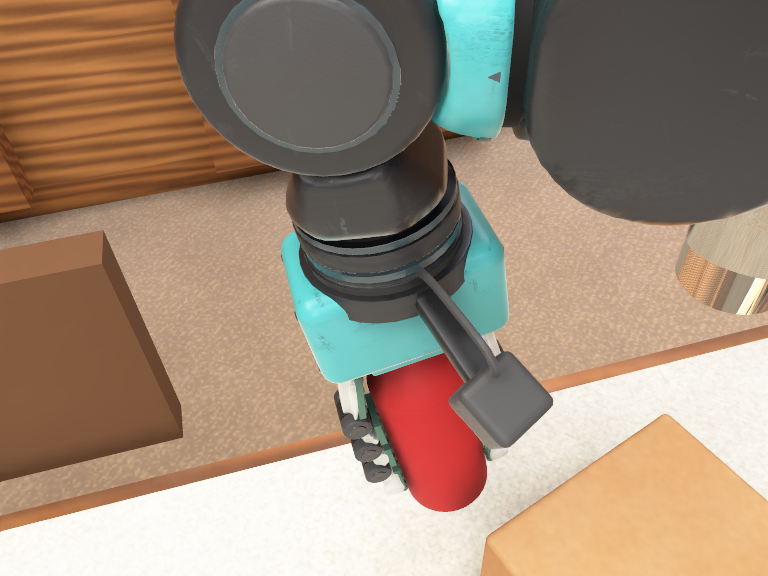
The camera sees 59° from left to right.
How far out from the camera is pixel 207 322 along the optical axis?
5.173 ft

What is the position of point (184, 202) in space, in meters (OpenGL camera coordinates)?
(-0.559, 0.240, -1.898)

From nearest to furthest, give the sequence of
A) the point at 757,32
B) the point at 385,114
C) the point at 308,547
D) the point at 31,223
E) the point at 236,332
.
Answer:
the point at 757,32 → the point at 385,114 → the point at 308,547 → the point at 236,332 → the point at 31,223

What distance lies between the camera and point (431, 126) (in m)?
0.239

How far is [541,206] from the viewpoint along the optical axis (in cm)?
182.2

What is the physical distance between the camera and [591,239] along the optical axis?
1722 mm

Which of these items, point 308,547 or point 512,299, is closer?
point 308,547

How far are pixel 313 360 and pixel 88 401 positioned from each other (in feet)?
3.400

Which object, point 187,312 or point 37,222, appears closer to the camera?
point 187,312

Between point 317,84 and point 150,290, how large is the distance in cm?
158.6

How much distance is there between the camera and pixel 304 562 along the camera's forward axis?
1.436 feet

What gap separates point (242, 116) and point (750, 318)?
159.0 cm

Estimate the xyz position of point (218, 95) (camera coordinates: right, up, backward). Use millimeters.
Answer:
(-45, 52, -182)

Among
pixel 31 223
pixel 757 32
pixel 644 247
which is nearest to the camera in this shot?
pixel 757 32

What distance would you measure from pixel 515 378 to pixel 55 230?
187.4 centimetres

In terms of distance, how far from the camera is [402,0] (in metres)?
0.160

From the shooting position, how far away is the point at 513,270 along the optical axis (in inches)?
65.18

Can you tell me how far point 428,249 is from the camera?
0.777ft

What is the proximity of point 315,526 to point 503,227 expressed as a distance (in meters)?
1.399

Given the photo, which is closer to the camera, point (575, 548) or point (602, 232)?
point (575, 548)

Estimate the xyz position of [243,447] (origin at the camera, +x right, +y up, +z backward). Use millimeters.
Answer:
(-278, -316, -1339)

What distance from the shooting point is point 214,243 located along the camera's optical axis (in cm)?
177.1

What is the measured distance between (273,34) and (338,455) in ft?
1.227
